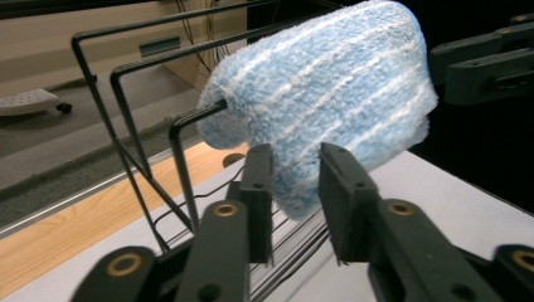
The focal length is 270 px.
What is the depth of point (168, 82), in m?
1.83
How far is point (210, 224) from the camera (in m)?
0.07
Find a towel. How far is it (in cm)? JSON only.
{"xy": [329, 84], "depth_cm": 13.2}
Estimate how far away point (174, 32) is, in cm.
136.3
